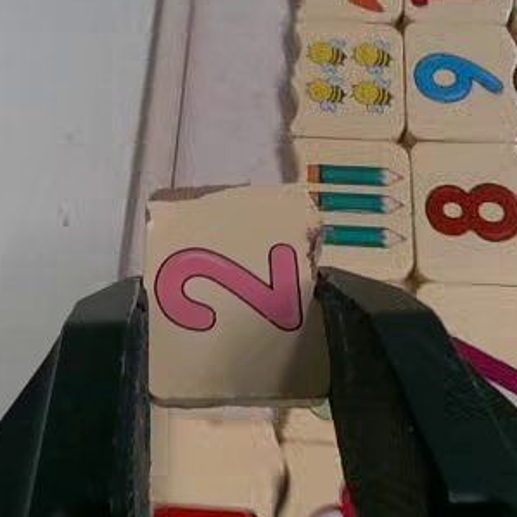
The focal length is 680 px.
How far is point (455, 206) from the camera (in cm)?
15.7
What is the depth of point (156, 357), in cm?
9.8
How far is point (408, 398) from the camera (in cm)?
6.8
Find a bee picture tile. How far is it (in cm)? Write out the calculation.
Position in the image: (346, 78)
Edges: (292, 77), (401, 82)
Size in pixels = sqrt((401 - 292)^2 + (82 - 77)^2) = 109 px
Real size ≈ 2.7 cm
Distance = focal length * real size / size in pixels = 680 * 2.7 / 109 = 16.8 cm
